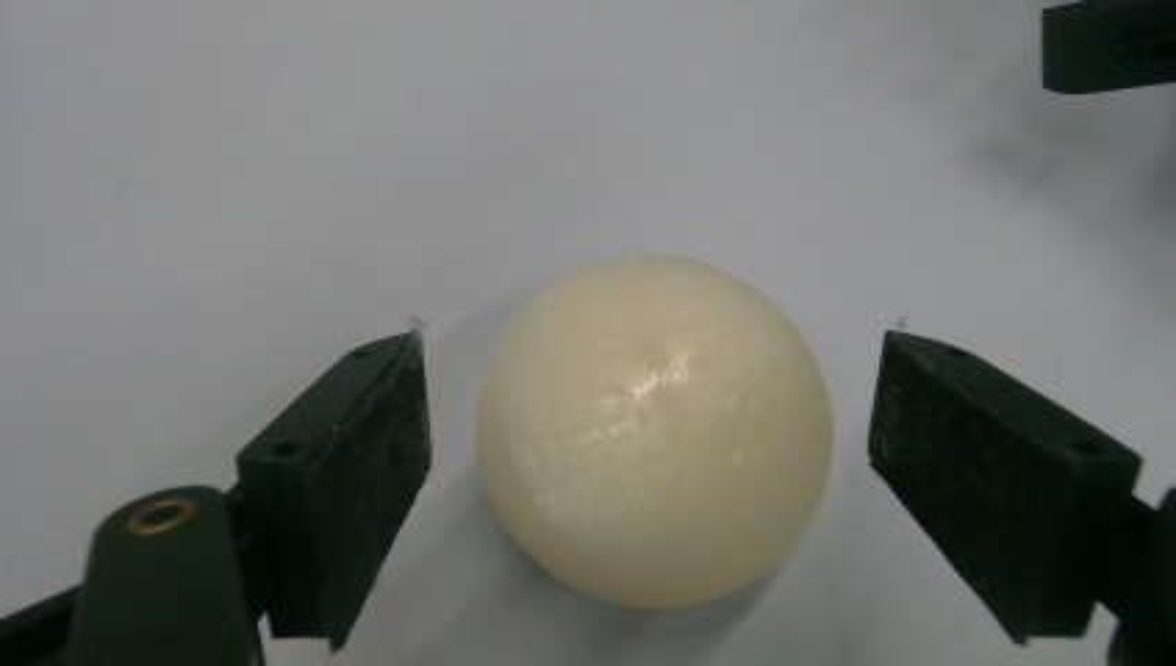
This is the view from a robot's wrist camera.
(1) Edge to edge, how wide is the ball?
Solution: Somewhere near 2.4 inches.
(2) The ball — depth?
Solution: The depth is 4.0 inches.
